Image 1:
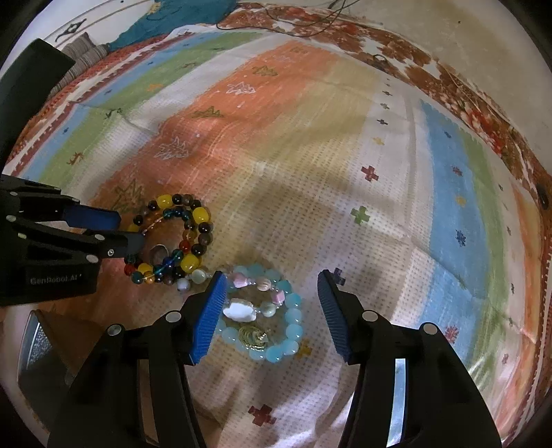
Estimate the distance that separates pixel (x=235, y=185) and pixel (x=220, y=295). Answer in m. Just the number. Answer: 0.105
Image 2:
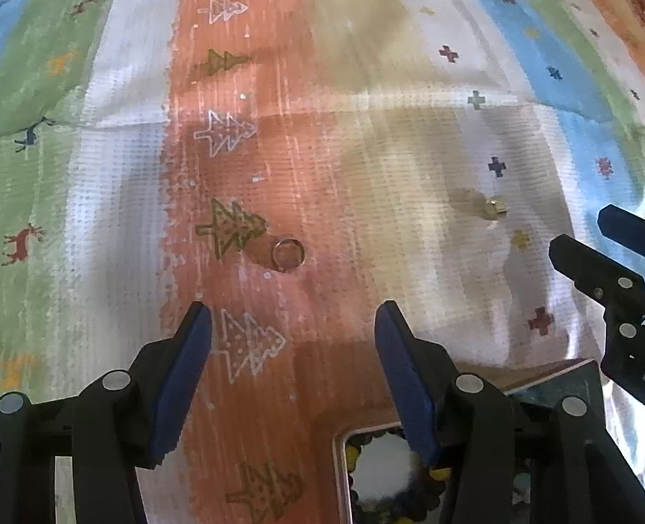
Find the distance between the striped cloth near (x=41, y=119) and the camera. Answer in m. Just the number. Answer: 0.204
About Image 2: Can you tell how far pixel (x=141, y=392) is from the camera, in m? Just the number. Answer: 0.077
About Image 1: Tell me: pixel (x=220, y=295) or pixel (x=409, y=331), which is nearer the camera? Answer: pixel (x=409, y=331)
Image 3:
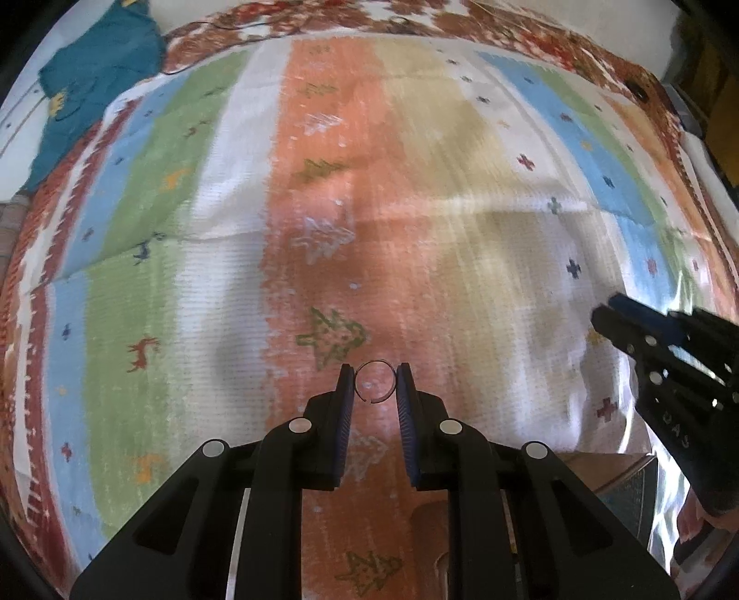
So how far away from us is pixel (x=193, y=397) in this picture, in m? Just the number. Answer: 0.143
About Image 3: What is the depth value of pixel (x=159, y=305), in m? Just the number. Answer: 0.159
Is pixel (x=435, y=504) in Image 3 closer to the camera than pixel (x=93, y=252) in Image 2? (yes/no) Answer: yes
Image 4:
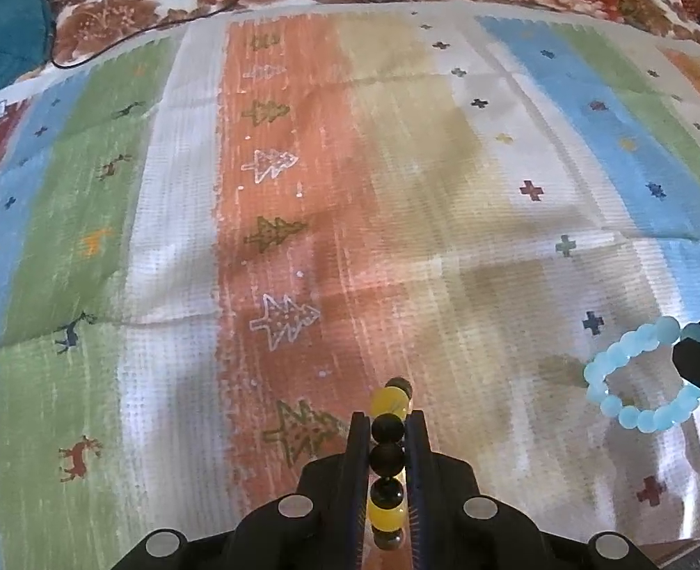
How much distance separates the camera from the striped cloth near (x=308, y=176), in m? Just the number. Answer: 0.313
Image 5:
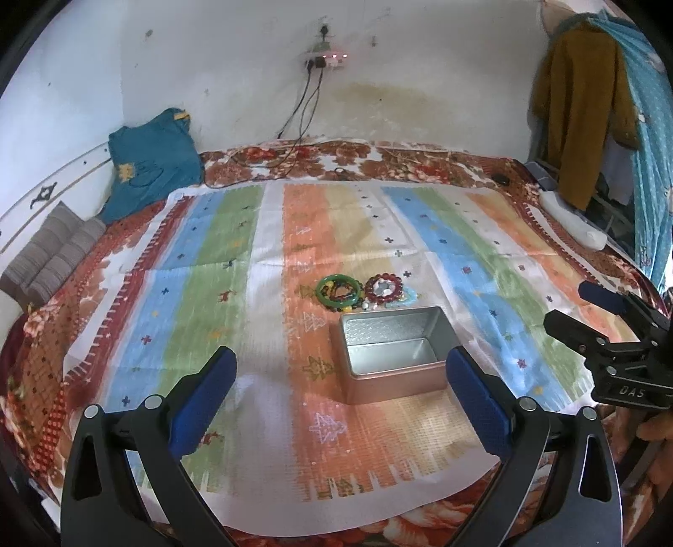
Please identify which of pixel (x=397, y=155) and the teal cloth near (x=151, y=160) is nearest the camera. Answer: teal cloth near (x=151, y=160)
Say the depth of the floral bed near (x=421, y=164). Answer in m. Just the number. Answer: 0.978
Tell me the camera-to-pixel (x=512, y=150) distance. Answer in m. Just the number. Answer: 1.076
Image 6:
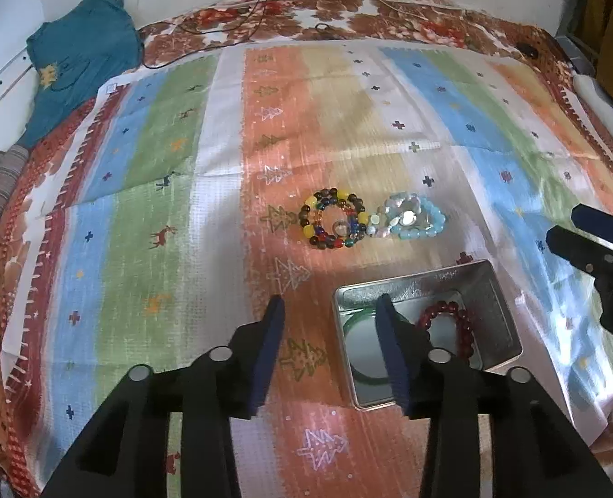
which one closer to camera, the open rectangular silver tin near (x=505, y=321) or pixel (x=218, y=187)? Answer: open rectangular silver tin near (x=505, y=321)
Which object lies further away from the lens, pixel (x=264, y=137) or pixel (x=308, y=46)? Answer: pixel (x=308, y=46)
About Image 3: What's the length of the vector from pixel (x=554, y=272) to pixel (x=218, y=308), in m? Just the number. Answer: 0.241
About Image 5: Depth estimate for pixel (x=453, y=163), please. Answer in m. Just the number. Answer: 1.015
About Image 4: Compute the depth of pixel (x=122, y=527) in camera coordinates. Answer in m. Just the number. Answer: 0.184
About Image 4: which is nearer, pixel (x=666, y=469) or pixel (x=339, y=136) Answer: pixel (x=666, y=469)
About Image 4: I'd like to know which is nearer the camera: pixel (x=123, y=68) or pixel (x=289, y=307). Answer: pixel (x=289, y=307)
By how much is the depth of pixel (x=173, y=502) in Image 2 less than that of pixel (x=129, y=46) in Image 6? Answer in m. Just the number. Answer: 0.370
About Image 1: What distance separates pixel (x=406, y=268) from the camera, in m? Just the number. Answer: 0.147
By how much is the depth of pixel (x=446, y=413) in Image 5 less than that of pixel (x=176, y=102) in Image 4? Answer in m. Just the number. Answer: 0.098
